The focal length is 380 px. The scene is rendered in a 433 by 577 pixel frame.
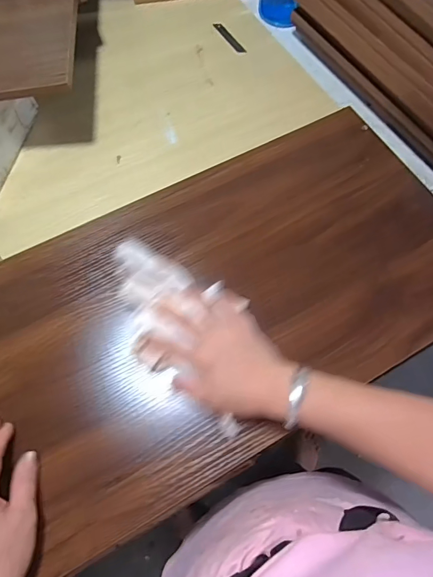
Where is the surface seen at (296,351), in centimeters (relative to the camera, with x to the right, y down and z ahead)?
(10.1, 8.0, 47.4)

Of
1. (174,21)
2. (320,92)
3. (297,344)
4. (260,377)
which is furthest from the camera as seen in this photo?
(174,21)

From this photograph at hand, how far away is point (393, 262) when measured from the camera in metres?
0.49

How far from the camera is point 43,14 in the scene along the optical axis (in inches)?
26.95

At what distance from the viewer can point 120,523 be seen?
378mm

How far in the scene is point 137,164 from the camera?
2.082ft

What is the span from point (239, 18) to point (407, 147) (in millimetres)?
433

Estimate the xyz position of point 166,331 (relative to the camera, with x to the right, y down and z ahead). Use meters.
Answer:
(-0.058, 0.050, 0.429)

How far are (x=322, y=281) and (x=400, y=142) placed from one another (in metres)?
0.37

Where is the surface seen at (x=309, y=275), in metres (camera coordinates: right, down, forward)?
(0.122, -0.016, 0.492)

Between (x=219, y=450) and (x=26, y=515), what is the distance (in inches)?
7.44

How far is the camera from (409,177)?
540 mm

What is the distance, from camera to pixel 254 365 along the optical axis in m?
0.38

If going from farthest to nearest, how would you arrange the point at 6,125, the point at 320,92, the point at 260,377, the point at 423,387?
1. the point at 423,387
2. the point at 320,92
3. the point at 6,125
4. the point at 260,377

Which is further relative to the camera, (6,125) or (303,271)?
(6,125)

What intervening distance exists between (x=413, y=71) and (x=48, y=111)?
1.975 ft

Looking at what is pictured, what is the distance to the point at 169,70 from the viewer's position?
71.7 centimetres

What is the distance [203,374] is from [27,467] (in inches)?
7.70

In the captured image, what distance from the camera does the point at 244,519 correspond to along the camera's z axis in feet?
1.29

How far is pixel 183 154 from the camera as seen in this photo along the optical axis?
2.115ft

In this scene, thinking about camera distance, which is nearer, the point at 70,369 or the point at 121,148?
the point at 70,369

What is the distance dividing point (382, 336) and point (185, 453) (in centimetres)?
26.9

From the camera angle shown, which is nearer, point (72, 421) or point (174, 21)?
point (72, 421)
